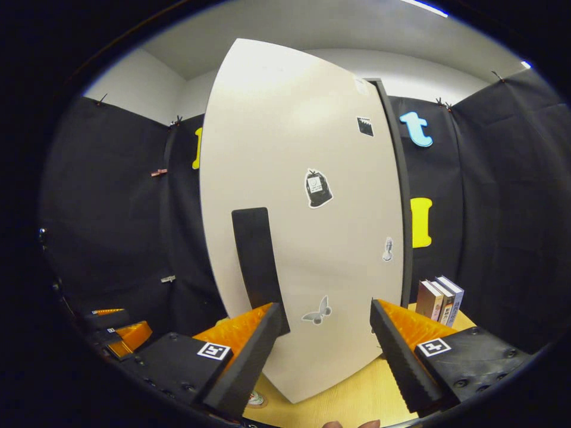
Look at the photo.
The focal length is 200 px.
depth reading for pixel (466, 118) (cm): 59
camera-nearest of pixel (388, 249) and pixel (454, 301): pixel (388, 249)
sensor-to-pixel (417, 173) distance (cm): 81
distance from camera to pixel (426, 135) (cm): 78
depth order pixel (190, 331) vs pixel (446, 141) - farther: pixel (190, 331)
3D dist pixel (388, 249) to pixel (454, 301) (cm): 42
